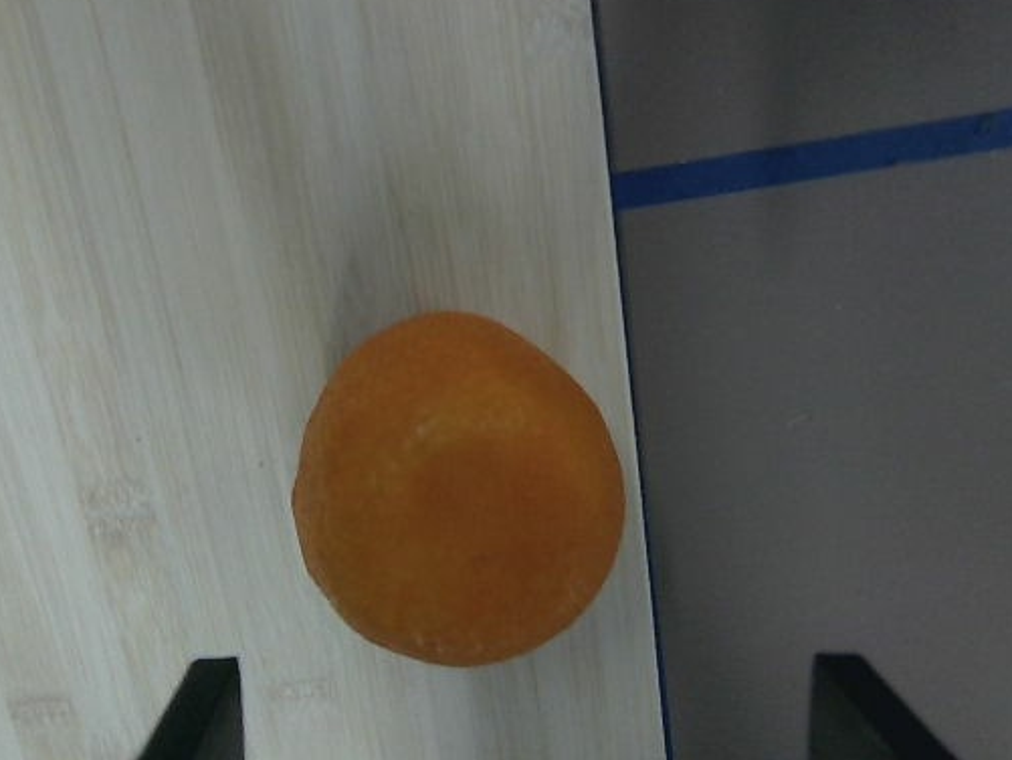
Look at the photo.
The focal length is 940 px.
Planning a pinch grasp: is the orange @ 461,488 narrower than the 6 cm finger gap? no
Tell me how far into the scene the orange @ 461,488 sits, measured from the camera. 183 mm
